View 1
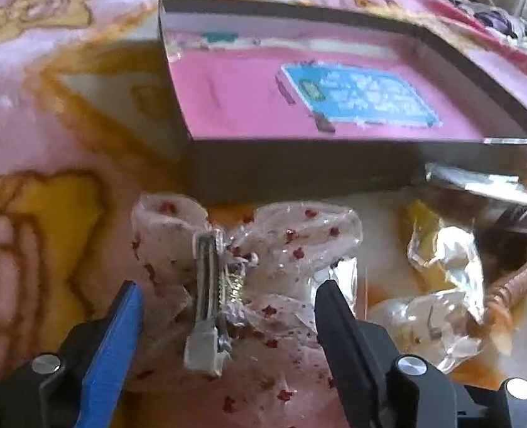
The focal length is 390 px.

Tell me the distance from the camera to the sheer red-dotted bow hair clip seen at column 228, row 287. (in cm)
12.1 cm.
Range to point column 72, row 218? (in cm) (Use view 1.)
16.7 cm.
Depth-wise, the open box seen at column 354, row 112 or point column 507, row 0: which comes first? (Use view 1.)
The open box seen at column 354, row 112.
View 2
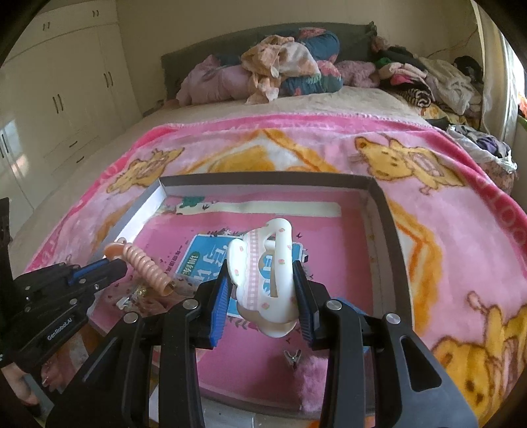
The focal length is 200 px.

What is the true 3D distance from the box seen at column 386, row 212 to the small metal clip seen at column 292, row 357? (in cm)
15.0 cm.
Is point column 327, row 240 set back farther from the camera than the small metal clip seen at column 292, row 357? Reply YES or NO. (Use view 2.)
YES.
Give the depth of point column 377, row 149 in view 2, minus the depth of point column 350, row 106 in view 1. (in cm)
5.2 cm.
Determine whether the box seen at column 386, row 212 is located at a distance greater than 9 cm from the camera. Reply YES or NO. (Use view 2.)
YES.
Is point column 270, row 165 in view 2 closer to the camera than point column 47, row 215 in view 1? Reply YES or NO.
NO.
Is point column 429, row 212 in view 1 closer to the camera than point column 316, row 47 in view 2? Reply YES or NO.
YES.
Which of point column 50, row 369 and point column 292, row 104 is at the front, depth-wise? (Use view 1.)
Point column 50, row 369.
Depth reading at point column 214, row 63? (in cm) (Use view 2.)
138.5 cm.
